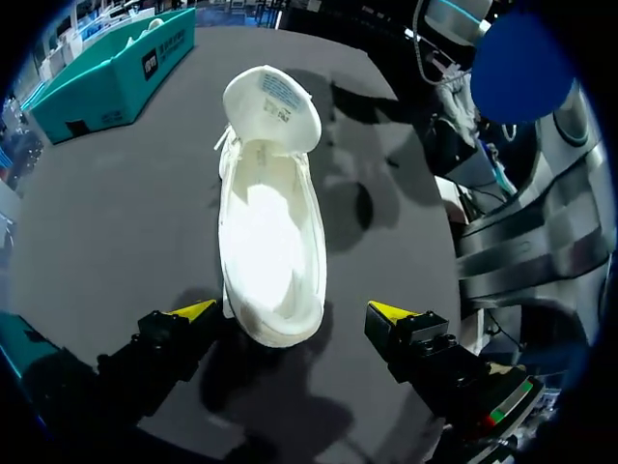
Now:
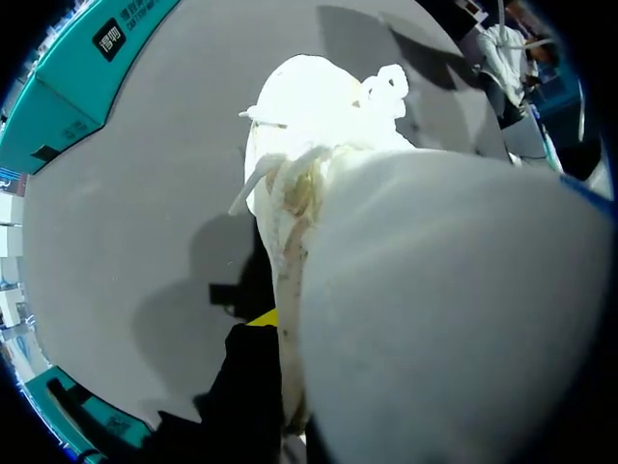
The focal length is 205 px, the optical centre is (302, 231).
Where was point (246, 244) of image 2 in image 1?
[216, 195]
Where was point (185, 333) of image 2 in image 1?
[160, 252]
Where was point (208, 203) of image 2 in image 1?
[198, 173]
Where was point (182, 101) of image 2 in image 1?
[192, 119]
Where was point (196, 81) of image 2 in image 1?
[201, 109]
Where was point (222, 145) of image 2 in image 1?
[212, 145]
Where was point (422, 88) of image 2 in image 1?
[343, 122]
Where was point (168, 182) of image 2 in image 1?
[176, 160]
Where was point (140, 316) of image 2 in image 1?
[129, 240]
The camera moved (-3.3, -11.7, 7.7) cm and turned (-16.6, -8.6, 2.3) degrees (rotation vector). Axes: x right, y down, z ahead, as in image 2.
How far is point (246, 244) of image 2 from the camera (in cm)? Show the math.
Match in image 1: (216, 195)
Lens distortion: too large to triangulate
Depth by eye ≈ 14.8 cm
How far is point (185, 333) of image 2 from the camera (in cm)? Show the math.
Match in image 1: (160, 252)
Lens distortion: too large to triangulate
Depth by eye ≈ 13.8 cm
